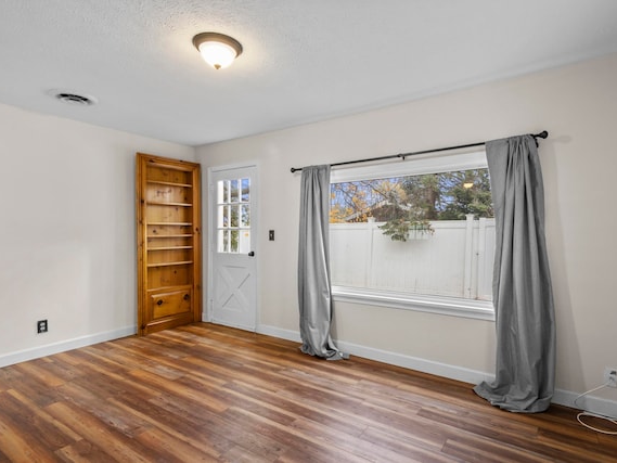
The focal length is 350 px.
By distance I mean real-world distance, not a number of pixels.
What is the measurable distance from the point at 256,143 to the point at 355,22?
257cm

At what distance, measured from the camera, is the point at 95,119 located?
389 centimetres

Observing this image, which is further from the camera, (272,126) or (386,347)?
(272,126)

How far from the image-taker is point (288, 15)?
6.63ft

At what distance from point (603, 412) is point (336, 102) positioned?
3199 mm

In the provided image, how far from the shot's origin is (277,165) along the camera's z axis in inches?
167

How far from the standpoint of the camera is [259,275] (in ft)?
14.5

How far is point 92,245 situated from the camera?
4.10 metres

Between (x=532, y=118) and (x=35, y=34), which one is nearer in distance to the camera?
(x=35, y=34)

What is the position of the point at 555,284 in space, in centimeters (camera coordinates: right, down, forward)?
(183, 39, 254)

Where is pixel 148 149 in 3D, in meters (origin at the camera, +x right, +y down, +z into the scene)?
(-2.08, -1.07, 4.60)

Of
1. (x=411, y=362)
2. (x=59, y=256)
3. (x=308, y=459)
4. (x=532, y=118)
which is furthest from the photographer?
(x=59, y=256)

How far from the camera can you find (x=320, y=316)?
12.1 feet

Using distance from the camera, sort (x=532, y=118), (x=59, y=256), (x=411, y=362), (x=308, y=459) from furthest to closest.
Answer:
(x=59, y=256), (x=411, y=362), (x=532, y=118), (x=308, y=459)

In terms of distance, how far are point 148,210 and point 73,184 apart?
0.84m

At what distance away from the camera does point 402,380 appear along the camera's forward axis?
3016 mm

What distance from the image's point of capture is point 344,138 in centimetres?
368

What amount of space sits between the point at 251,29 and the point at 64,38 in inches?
47.4

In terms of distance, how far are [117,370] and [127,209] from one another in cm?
199

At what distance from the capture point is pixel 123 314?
14.3 feet

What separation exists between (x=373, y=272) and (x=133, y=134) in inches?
134

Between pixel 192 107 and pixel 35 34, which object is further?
pixel 192 107

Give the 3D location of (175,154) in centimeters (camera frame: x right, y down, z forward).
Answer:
(-185, -107, 492)
